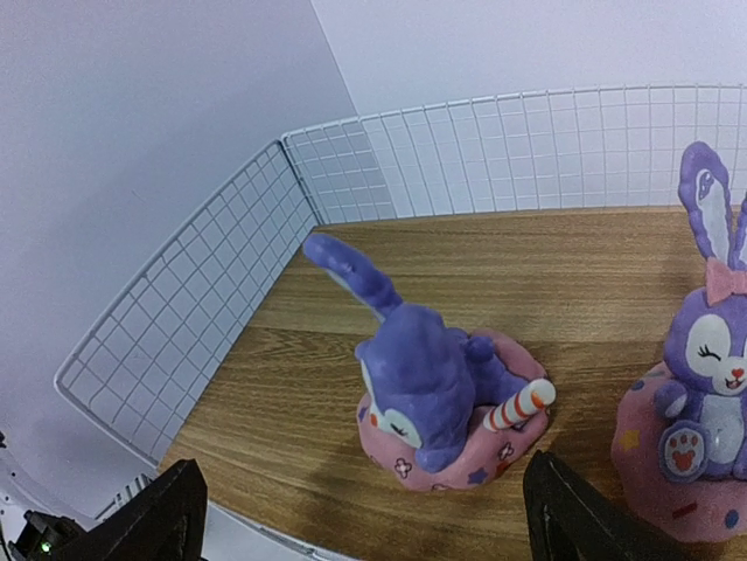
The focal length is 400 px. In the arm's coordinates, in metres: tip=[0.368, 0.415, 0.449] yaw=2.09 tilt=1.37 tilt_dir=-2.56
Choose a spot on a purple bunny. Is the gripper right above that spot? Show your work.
Purple bunny: at (449, 399)
Spot straight below the gripper: (400, 522)
Error right in the picture ~ 0.027 m
Error up in the picture ~ 0.015 m
Picture right, in the arm's axes = (cos(yaw), sin(yaw)) = (cos(2.09), sin(2.09)) = (-0.496, 0.868)
Picture up, in the arm's axes = (-sin(yaw), cos(yaw)) = (-0.868, -0.496)
Move = error right * picture right + error up * picture up = 0.027 * (-0.496, 0.868) + 0.015 * (-0.868, -0.496) = (-0.026, 0.016) m
New position = tip + move = (0.368, 0.415) + (-0.026, 0.016) = (0.342, 0.431) m
Length of the move = sqrt((-0.026)**2 + 0.016**2) = 0.031 m
Lined up (within 0.02 m)? 0.031 >= 0.02, so no
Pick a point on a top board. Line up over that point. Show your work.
Top board: at (560, 258)
Spot straight below the gripper: (400, 522)
Error right in the picture ~ 0.090 m
Error up in the picture ~ 0.103 m
Picture right, in the arm's axes = (cos(yaw), sin(yaw)) = (cos(2.09), sin(2.09)) = (-0.496, 0.868)
Picture up, in the arm's axes = (-sin(yaw), cos(yaw)) = (-0.868, -0.496)
Move = error right * picture right + error up * picture up = 0.090 * (-0.496, 0.868) + 0.103 * (-0.868, -0.496) = (-0.134, 0.027) m
New position = tip + move = (0.368, 0.415) + (-0.134, 0.027) = (0.234, 0.442) m
Length of the move = sqrt((-0.134)**2 + 0.027**2) = 0.137 m
Lined up before the move (within 0.02 m)? 0.137 >= 0.02, so no
